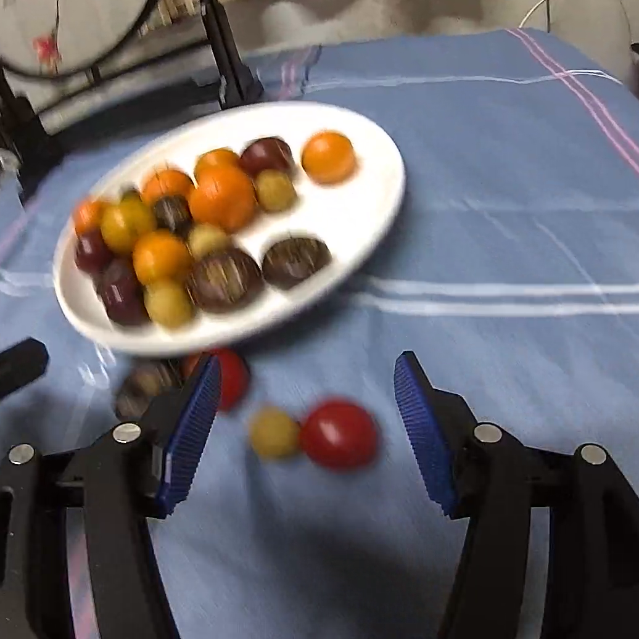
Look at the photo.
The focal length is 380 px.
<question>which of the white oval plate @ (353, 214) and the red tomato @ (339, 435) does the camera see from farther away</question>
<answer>the white oval plate</answer>
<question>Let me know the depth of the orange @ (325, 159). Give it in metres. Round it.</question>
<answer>0.25 m</answer>
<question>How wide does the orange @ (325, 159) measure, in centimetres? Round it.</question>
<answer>4 cm</answer>
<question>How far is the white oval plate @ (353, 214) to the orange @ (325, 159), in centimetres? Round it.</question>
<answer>5 cm</answer>
